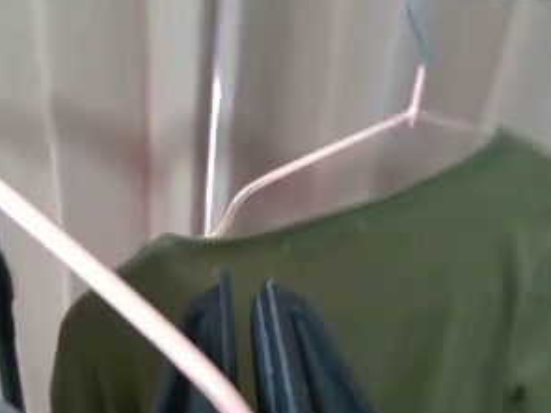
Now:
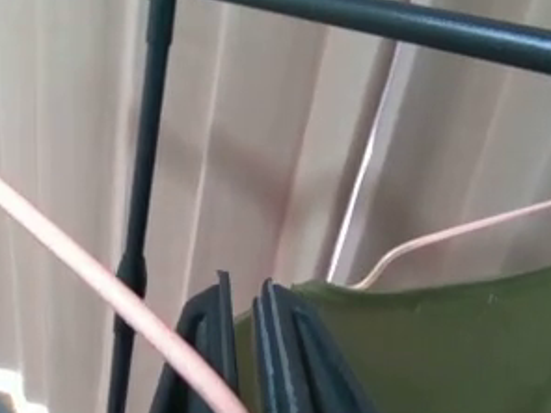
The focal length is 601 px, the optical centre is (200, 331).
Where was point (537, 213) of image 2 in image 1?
[393, 128]
